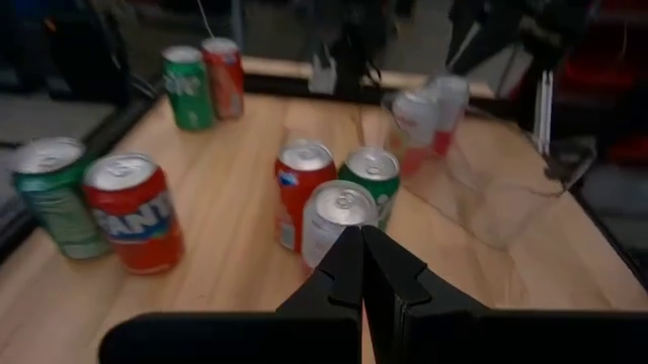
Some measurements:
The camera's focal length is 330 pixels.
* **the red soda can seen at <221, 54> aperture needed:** 5.7 cm
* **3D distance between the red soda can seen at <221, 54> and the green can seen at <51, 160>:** 31.1 cm
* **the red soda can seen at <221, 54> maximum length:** 13.4 cm
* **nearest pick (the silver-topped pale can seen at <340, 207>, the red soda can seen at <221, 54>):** the silver-topped pale can
